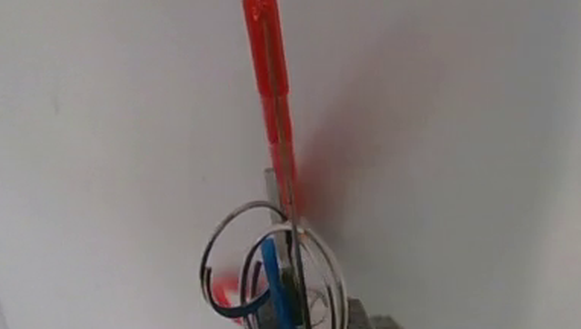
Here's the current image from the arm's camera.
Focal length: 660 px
Give me the range from the camera to the point at 241,241.
A: 386 mm
B: 271 mm
Answer: B
Is the point at 34,277 or is the point at 35,15 the farther one from the camera?
A: the point at 34,277
B: the point at 35,15
Answer: A
Say how much deeper the point at 14,207 sits than the point at 428,274.
A: 464 mm
B: 875 mm
C: 1649 mm
D: 246 mm
Answer: D
How far is the point at 530,268 from where the picture was taken?
A: 171 mm
B: 86 mm
Answer: A
How far away does the point at 61,113 sit from the point where this was shot?
A: 344 mm
B: 200 mm
Answer: A
How much is the distance from the point at 35,15 to the point at 428,274?
A: 235 mm
B: 109 mm
C: 51 mm
Answer: A
